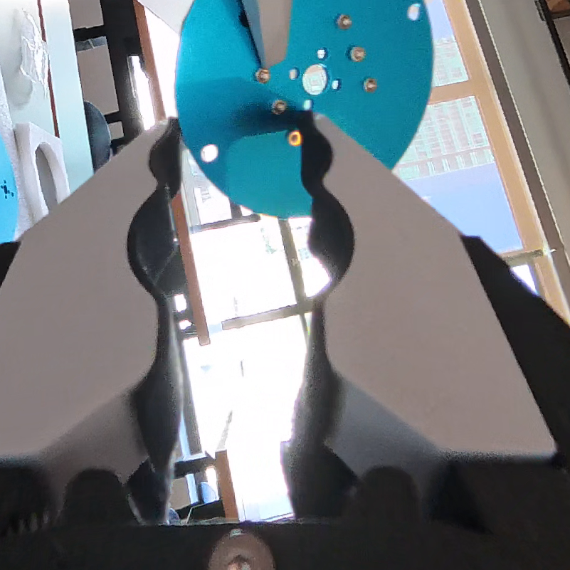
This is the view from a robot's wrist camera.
Say whether the surface at (x=551, y=484) sits closer to the lens than the surface at (x=275, y=329) does. Write 1 for yes and 0 for no. 1
Find the depth of the surface at (x=5, y=531). 0.062 m
Camera-to-surface at (x=63, y=460) range? 0.068 m
What is the depth value of the surface at (x=345, y=80)? 0.146 m
Is the surface at (x=38, y=443) nearer to the camera than the surface at (x=35, y=154), or the other way round? The surface at (x=38, y=443)
